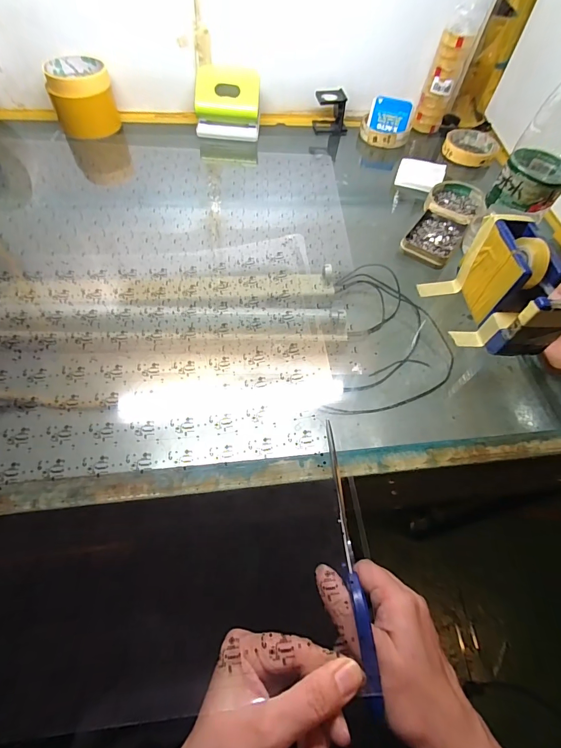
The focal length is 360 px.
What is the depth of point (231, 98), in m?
0.538
